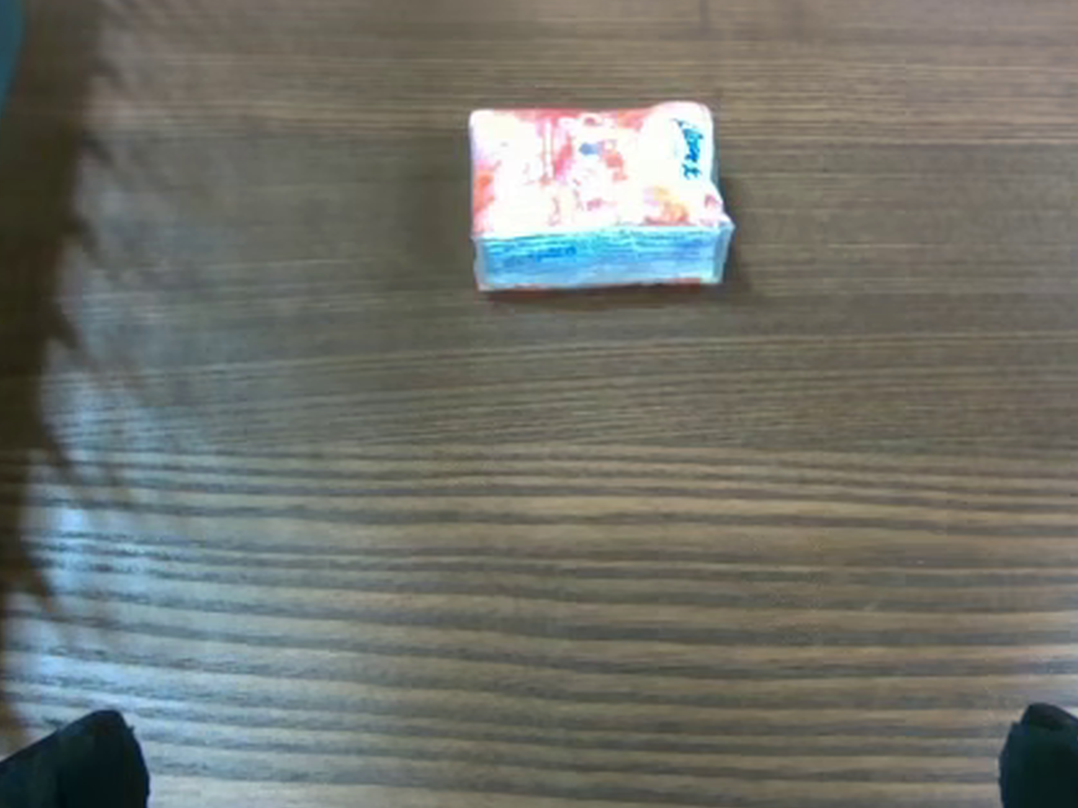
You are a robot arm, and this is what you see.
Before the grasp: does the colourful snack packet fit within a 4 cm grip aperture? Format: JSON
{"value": false}
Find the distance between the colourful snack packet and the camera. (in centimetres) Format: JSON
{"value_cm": 23.7}
